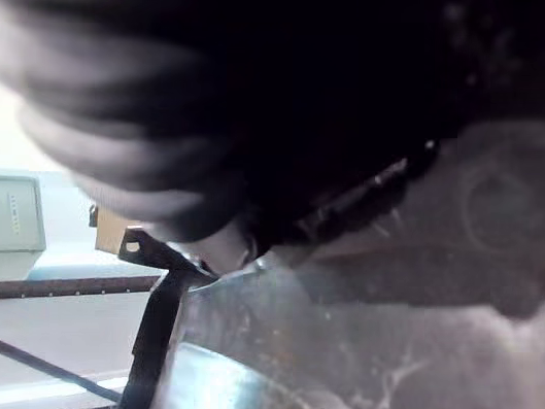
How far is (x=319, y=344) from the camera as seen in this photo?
8.6 centimetres

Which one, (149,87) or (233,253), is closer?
(149,87)

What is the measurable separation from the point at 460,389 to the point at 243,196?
0.219 ft

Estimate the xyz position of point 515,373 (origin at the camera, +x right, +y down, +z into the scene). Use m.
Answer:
(0.046, 0.032, 0.059)

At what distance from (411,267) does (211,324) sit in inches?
2.85

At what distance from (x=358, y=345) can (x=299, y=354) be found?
0.059 ft

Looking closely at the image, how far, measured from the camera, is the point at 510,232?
0.067 m

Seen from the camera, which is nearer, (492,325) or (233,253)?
(492,325)

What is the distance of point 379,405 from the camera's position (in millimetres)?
72

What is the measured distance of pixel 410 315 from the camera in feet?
0.243

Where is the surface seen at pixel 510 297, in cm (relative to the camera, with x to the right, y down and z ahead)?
(4.8, 1.9, 6.4)

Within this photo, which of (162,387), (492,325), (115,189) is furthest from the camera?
(162,387)

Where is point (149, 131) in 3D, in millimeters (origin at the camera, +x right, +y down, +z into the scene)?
(-29, -17, 77)

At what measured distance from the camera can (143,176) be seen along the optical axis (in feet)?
0.270

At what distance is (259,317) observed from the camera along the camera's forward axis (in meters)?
0.102

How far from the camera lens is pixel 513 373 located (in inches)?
2.33

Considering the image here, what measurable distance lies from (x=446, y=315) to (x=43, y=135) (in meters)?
0.104

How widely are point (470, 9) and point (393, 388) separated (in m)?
0.081

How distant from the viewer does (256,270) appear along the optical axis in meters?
0.108

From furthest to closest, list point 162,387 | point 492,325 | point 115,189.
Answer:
point 162,387 > point 115,189 > point 492,325

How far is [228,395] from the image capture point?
0.098 metres

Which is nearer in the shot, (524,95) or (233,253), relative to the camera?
(524,95)

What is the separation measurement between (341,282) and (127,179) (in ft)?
0.204
